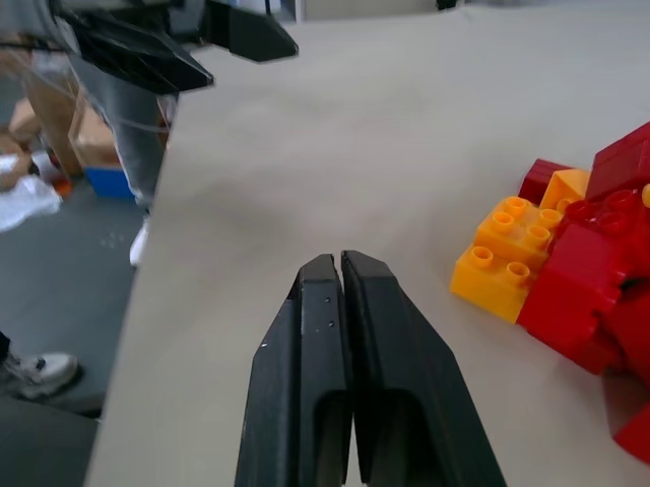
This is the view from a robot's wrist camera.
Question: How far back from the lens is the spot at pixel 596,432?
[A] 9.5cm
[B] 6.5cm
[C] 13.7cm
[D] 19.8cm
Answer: [C] 13.7cm

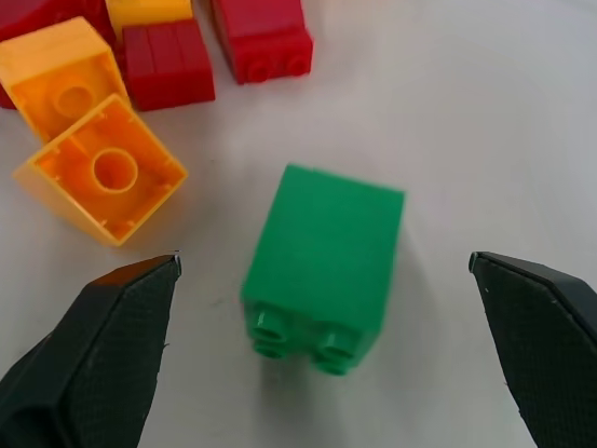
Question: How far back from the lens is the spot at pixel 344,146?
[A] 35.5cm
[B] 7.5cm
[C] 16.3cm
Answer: [C] 16.3cm

